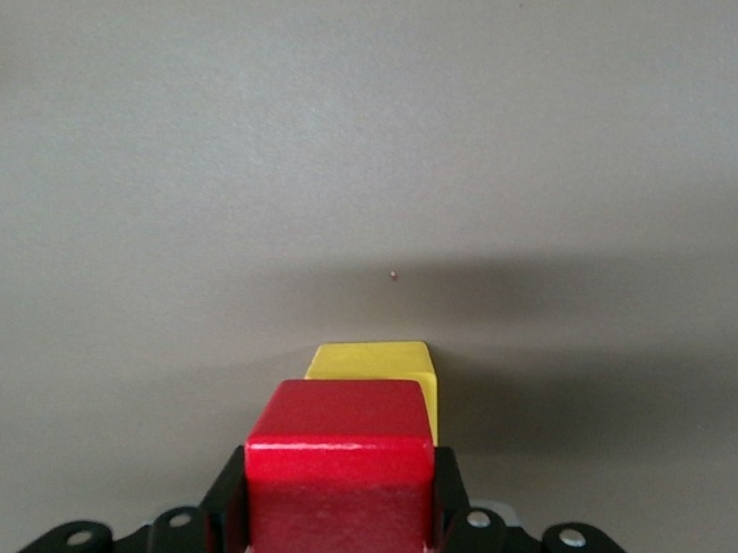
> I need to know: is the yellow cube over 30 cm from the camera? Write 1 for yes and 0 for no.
0
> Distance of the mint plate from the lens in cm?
not visible
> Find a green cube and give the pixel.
not in view
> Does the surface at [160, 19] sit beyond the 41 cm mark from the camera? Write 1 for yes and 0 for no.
0
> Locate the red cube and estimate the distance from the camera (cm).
[339, 485], 13.4 cm
